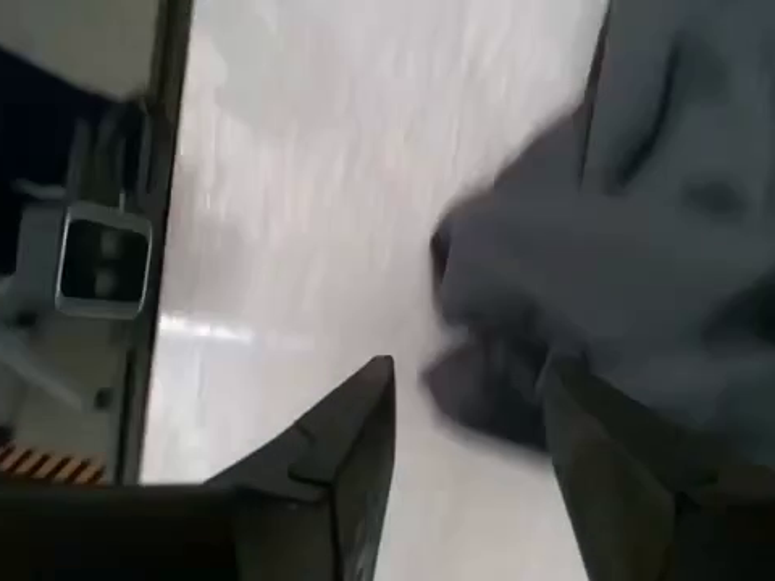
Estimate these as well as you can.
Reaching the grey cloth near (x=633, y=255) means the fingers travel 6 cm to the right, 1 cm up and 7 cm forward.
